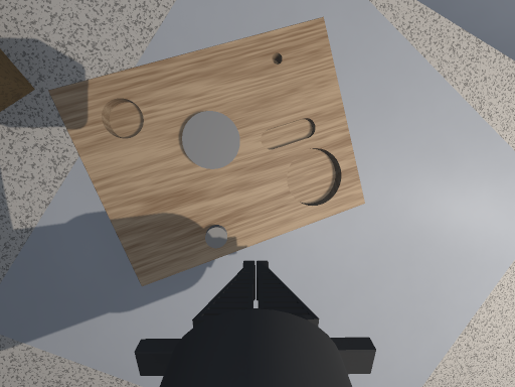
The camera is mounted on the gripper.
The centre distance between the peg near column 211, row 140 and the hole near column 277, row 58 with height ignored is 8 cm.
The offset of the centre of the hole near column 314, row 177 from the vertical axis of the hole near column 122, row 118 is 14 cm.
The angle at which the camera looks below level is 77 deg.
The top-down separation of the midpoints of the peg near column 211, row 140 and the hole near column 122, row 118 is 6 cm.
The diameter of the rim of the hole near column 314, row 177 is 5 cm.
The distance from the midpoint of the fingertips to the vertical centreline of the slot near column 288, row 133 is 10 cm.
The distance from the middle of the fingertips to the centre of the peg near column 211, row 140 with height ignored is 9 cm.
